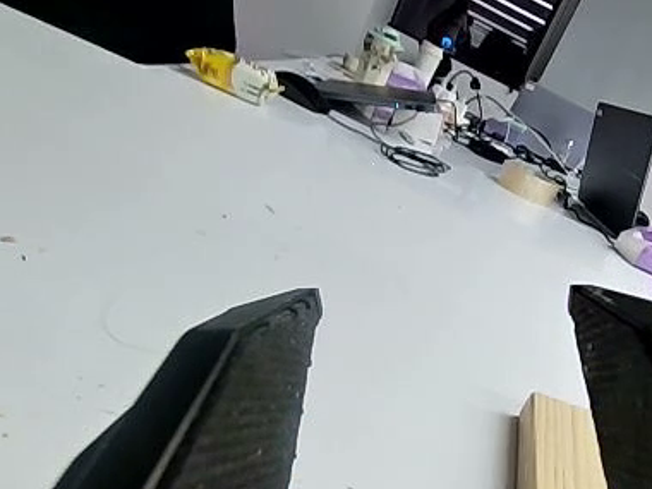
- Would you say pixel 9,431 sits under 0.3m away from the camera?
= yes
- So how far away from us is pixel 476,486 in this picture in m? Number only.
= 0.199
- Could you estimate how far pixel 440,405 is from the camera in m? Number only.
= 0.240
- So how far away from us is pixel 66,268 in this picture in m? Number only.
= 0.245
